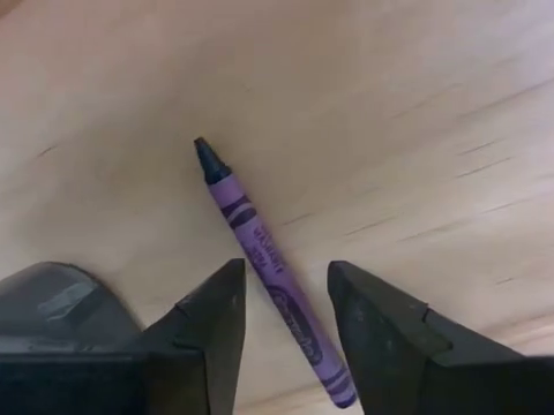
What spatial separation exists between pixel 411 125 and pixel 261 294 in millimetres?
64

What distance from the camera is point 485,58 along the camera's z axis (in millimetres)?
87

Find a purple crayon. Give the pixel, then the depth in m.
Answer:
[266, 259], 0.103 m

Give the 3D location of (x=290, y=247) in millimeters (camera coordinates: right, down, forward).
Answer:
(4, 12, 109)

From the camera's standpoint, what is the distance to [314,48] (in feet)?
0.299

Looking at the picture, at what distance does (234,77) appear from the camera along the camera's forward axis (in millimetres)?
96

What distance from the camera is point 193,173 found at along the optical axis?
10.6cm

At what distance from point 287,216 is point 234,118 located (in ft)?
0.100

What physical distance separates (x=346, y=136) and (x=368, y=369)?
0.055 metres

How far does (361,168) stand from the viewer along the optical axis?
0.099 metres

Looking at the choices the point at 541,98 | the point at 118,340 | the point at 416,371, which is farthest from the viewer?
the point at 118,340

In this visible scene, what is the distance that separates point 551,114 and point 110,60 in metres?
0.110

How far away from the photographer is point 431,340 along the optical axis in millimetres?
63

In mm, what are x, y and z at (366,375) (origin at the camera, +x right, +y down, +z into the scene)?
(20, 37, 83)

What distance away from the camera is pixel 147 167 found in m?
0.107

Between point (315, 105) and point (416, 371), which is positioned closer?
point (416, 371)

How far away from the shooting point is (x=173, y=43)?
0.095m

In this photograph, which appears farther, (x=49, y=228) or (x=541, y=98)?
(x=49, y=228)
